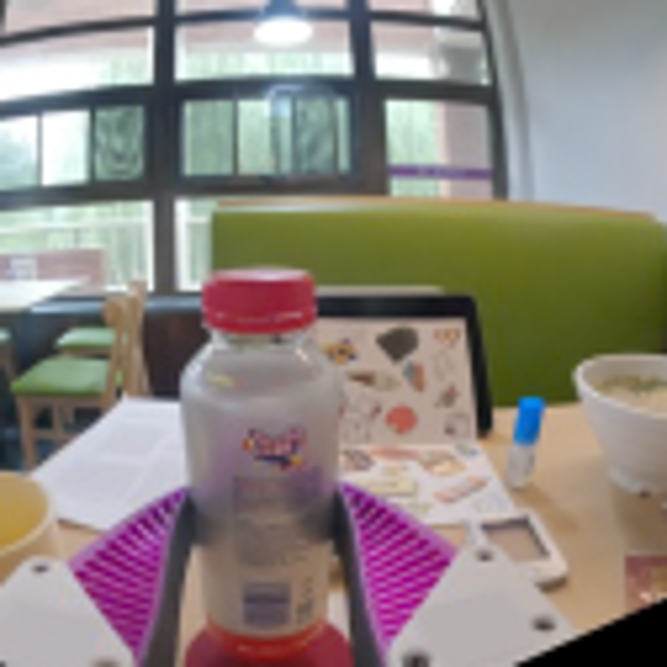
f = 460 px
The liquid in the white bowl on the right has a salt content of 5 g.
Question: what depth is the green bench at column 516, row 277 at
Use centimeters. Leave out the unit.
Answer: 106.8

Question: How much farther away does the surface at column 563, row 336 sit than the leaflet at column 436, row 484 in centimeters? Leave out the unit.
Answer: 72.7

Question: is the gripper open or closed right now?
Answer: Partly open, around the bottle

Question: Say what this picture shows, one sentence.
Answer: A purple-fingered gripper is around a red-capped bottle at a cluttered table in what looks like a cafe or dining area.

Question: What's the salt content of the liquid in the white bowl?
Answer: 5 g

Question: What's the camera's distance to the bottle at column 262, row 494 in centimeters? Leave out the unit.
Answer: 11.6

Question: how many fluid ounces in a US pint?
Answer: 16 fluid ounces

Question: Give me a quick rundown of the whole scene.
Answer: A gripper with purple ribbed fingers is around a clear bottle with a red cap at a pale wooden table. On the table are papers, sticker-covered surfaces, a small blue-capped bottle and a white bowl. Behind it are a green bench, some chairs with green seats and large dark-framed windows.

